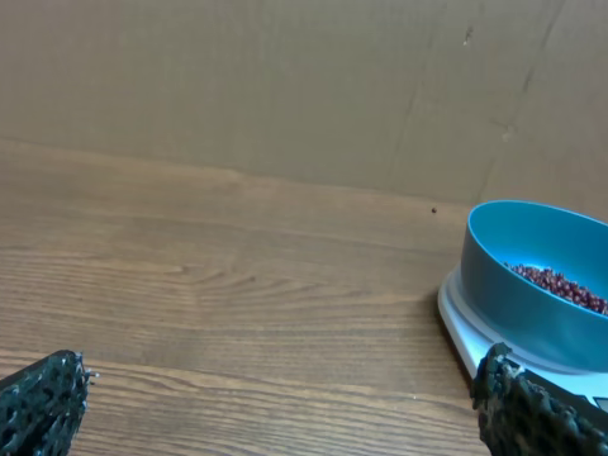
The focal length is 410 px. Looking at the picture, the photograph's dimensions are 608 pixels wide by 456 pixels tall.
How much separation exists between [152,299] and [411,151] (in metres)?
0.422

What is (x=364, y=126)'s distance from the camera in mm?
587

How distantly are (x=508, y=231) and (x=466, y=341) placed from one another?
0.415ft

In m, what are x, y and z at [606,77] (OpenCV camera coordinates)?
(0.402, -0.200, 0.561)

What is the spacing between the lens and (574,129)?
59.6 cm

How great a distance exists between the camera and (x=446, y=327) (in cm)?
36.5

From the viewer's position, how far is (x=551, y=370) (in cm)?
31.0

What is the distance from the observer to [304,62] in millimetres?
544

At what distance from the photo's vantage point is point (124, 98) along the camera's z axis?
56.1 cm

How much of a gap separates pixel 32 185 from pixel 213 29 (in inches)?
11.70

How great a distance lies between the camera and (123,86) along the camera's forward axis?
0.554m

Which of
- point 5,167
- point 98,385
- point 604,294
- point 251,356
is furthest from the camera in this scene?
point 5,167

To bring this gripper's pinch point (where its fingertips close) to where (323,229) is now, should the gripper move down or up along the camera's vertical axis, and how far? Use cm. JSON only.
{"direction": "up", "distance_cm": 3.2}

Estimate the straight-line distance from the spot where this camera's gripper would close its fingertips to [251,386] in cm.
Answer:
21.3

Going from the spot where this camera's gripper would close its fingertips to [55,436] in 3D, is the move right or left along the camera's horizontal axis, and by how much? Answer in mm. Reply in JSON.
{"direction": "left", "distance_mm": 47}

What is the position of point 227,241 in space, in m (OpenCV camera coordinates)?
(-0.084, 0.015, 0.448)

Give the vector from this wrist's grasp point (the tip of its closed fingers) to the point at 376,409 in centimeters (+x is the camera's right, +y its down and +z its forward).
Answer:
(5.6, 9.4, 19.7)

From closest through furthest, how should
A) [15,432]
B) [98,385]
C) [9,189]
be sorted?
[15,432]
[98,385]
[9,189]

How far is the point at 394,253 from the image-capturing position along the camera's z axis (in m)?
0.481

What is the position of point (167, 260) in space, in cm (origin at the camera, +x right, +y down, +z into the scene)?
(-13.5, 3.2, 40.1)

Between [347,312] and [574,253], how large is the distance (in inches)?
8.69

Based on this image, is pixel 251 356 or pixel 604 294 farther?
pixel 604 294

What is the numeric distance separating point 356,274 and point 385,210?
0.170 metres

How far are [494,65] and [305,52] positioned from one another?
249 mm

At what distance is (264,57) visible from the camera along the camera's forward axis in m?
0.539

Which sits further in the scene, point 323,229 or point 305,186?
point 305,186

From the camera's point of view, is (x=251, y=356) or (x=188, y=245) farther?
(x=188, y=245)
